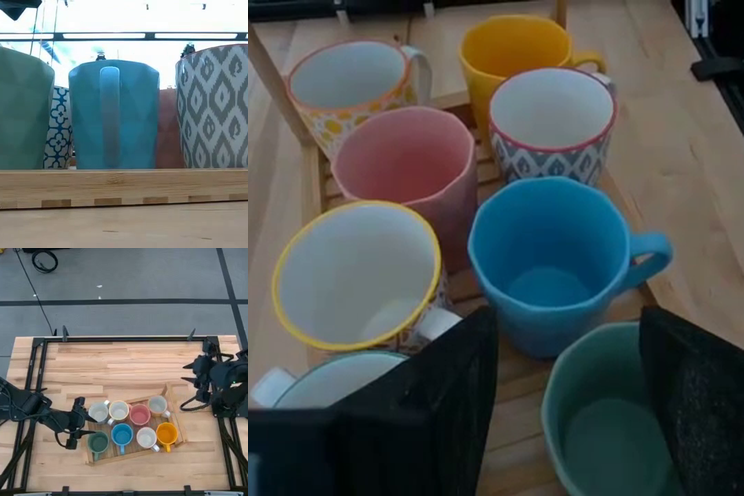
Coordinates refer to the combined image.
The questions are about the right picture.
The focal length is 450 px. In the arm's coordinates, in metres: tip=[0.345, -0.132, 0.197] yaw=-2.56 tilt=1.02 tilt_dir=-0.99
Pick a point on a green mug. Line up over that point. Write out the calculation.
Green mug: pixel (609, 413)
Going straight down, the gripper lands at: (560, 451)
Error right in the image: about 0.035 m
Error up in the image: about 0.043 m
Image right, in the arm's axes = (cos(yaw), sin(yaw)) = (cos(-2.56), sin(-2.56)) = (-0.836, -0.549)
Image up, in the arm's axes = (-sin(yaw), cos(yaw)) = (0.549, -0.836)
Move = error right * image right + error up * image up = 0.035 * (-0.836, -0.549) + 0.043 * (0.549, -0.836) = (-0.006, -0.055) m
Goal = tip + move = (0.345, -0.132) + (-0.006, -0.055) = (0.339, -0.187) m
Length of the move = sqrt((-0.006)^2 + (-0.055)^2) = 0.055 m
Lined up already (within 0.02 m)? 0.055 >= 0.02, so no
